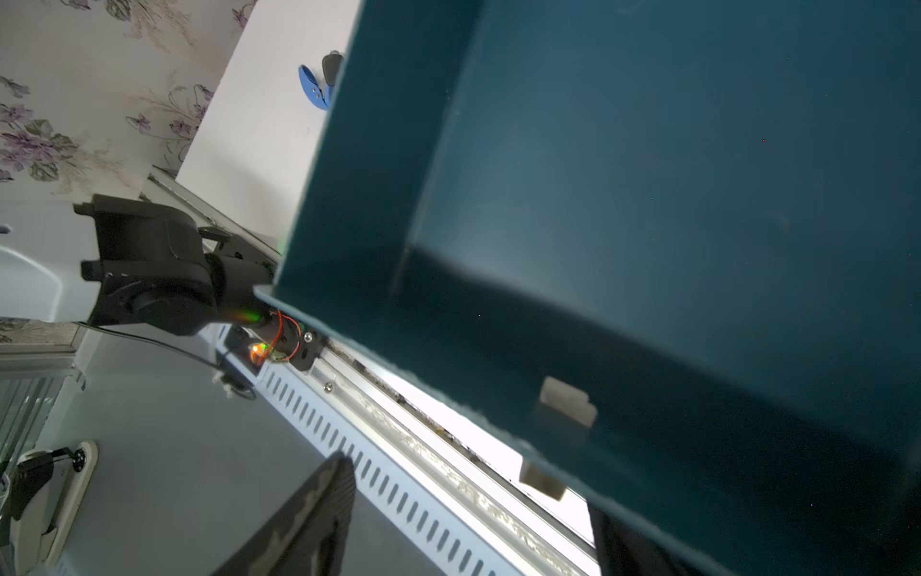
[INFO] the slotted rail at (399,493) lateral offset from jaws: 5.5 cm to the left
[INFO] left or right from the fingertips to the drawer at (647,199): Right
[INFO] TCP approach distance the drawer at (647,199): 6.0 cm
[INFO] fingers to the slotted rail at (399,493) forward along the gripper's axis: 11.3 cm
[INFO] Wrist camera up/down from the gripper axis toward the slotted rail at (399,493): Down
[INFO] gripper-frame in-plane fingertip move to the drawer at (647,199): 6.9 cm to the right, then 6.1 cm up
